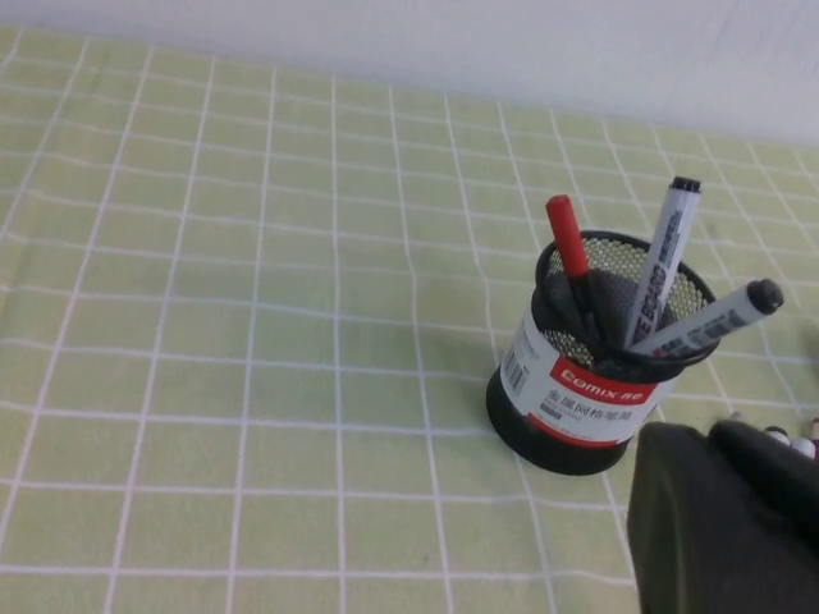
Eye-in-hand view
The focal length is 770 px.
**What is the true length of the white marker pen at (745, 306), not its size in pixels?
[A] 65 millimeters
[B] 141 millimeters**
A

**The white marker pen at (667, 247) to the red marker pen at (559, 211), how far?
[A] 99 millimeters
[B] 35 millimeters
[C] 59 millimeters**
C

